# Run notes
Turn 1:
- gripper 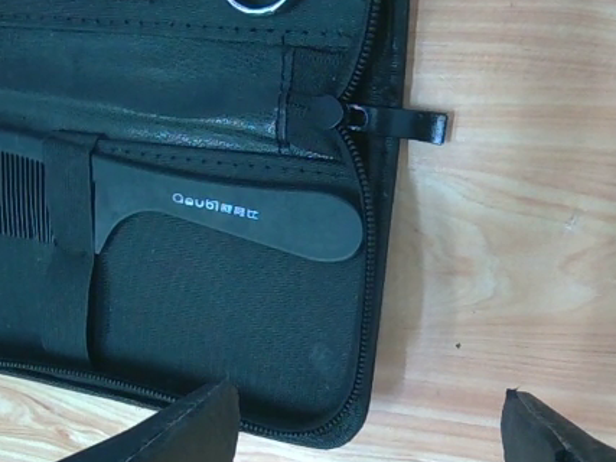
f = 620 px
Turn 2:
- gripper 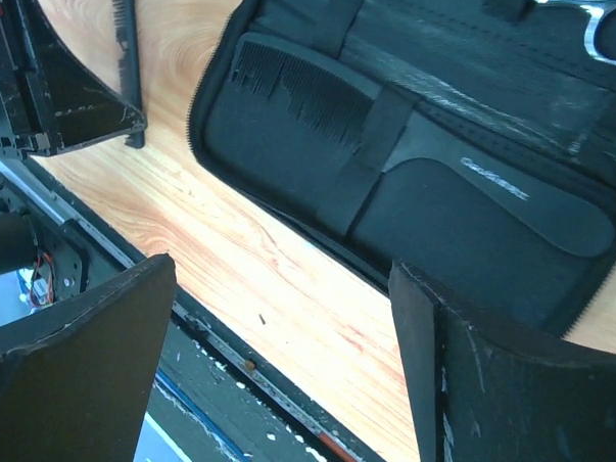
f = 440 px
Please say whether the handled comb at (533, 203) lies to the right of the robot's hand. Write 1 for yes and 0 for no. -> 1
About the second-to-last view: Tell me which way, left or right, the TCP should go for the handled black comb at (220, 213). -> Relative to the end effector, the handled black comb at (220, 213) falls on the left.
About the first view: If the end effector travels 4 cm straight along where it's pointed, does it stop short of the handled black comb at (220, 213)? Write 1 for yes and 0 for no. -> 1
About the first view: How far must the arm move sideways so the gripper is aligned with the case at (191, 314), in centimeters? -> For the fingers to line up with the case at (191, 314), the hand should shift 6.2 cm to the left.
